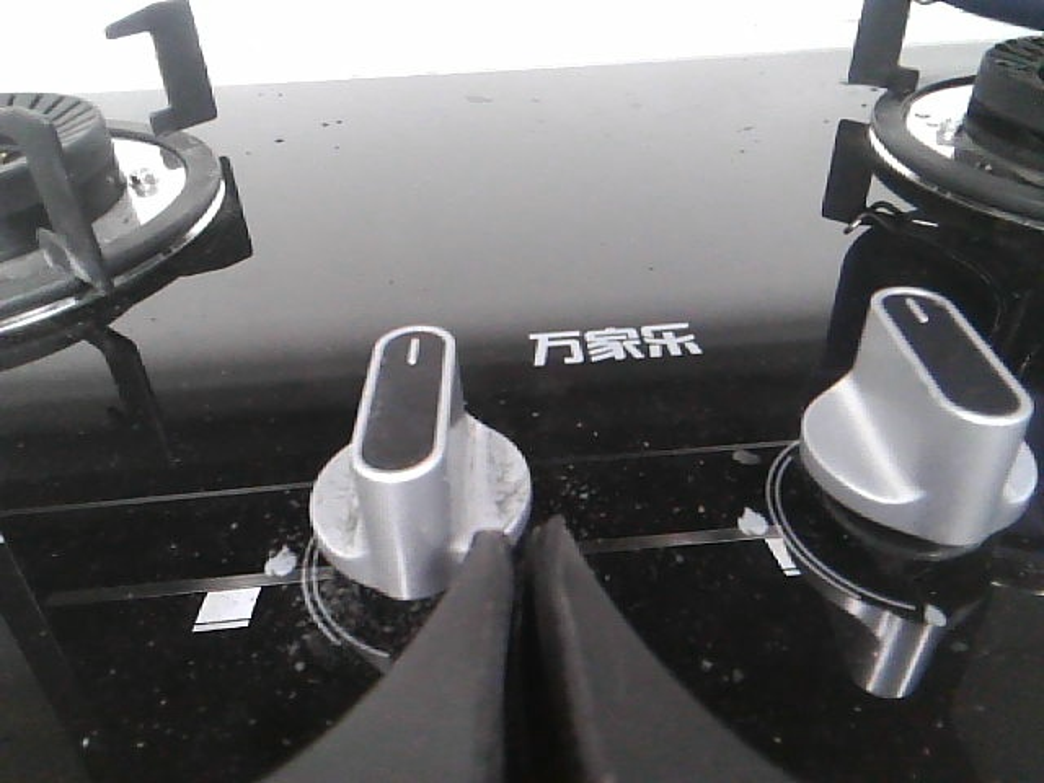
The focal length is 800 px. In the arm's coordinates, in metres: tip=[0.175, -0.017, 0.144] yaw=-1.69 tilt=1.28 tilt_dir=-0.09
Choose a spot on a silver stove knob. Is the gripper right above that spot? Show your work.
Silver stove knob: pixel (415, 467)
Where the gripper would land: (532, 736)
Offset right in the image ≈ -0.017 m
Offset up in the image ≈ 0.023 m
Image right, in the arm's axes = (cos(yaw), sin(yaw)) = (cos(-1.69), sin(-1.69)) = (-0.119, -0.993)
Image up, in the arm's axes = (-sin(yaw), cos(yaw)) = (0.993, -0.119)
Move = offset right * image right + offset up * image up = -0.017 * (-0.119, -0.993) + 0.023 * (0.993, -0.119) = (0.025, 0.014) m
Goal = tip + move = (0.175, -0.017) + (0.025, 0.014) = (0.200, -0.003) m
Distance to move = sqrt(0.025^2 + 0.014^2) = 0.029 m
Lined up (within 0.02 m)? 0.029 >= 0.02, so no
